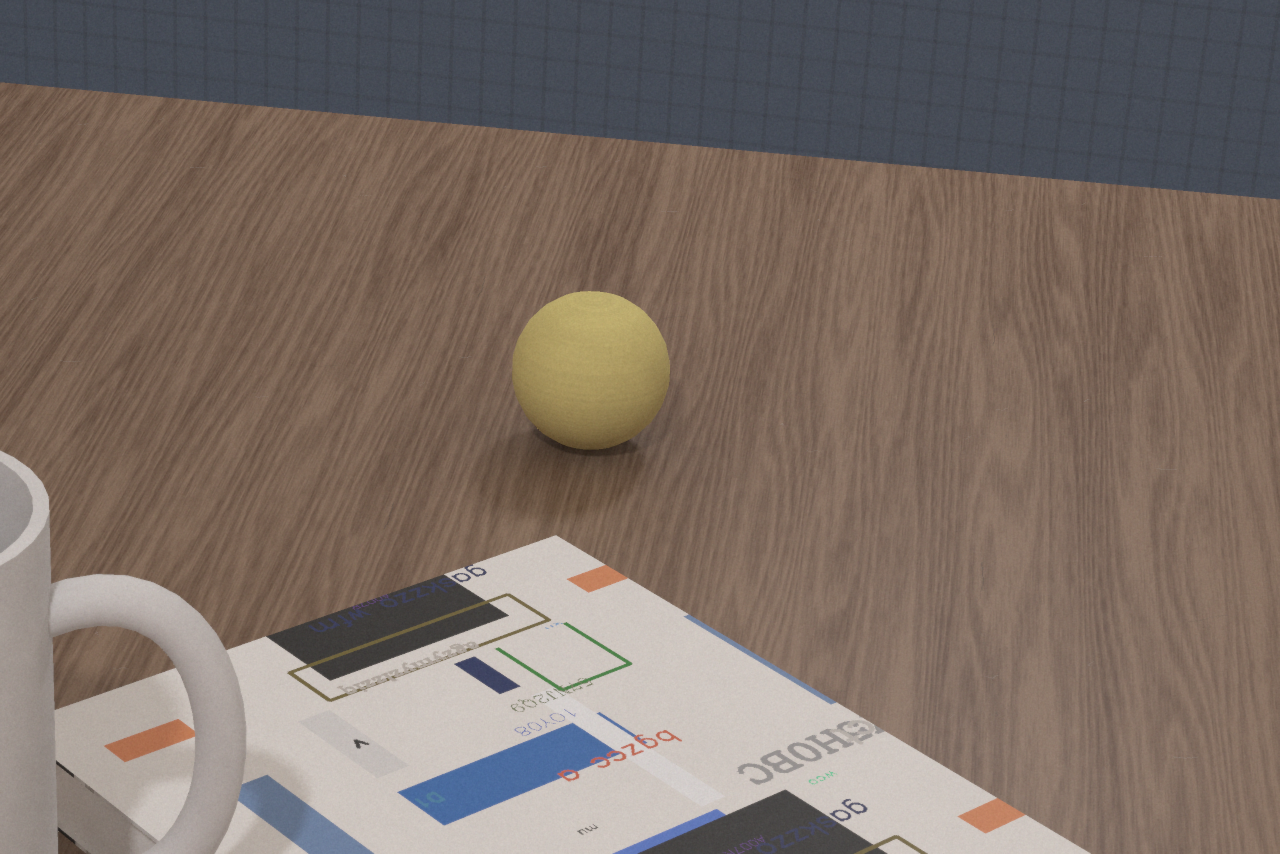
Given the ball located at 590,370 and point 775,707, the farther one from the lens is the ball located at 590,370.
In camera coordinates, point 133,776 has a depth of 710 millimetres.
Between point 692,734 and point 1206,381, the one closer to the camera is point 692,734.
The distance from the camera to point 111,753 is 717 millimetres.
